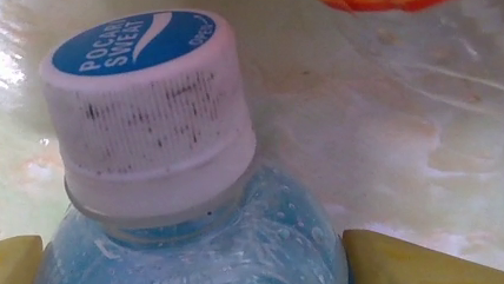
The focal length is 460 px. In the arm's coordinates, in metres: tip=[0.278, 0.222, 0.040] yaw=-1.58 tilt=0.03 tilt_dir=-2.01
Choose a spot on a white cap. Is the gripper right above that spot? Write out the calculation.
White cap: at (146, 106)
Going straight down, the gripper lands at: (188, 167)
Gap right in the image: about -0.006 m
Gap up in the image: about 0.043 m
Image right, in the arm's axes = (cos(yaw), sin(yaw)) = (cos(-1.58), sin(-1.58)) = (-0.009, -1.000)
Image up, in the arm's axes = (-sin(yaw), cos(yaw)) = (1.000, -0.009)
Move = gap right * image right + gap up * image up = -0.006 * (-0.009, -1.000) + 0.043 * (1.000, -0.009) = (0.043, 0.006) m
Goal = tip + move = (0.278, 0.222) + (0.043, 0.006) = (0.321, 0.228) m
Length of the move = sqrt(0.043^2 + 0.006^2) = 0.043 m
Lined up (within 0.02 m)? 0.043 >= 0.02, so no
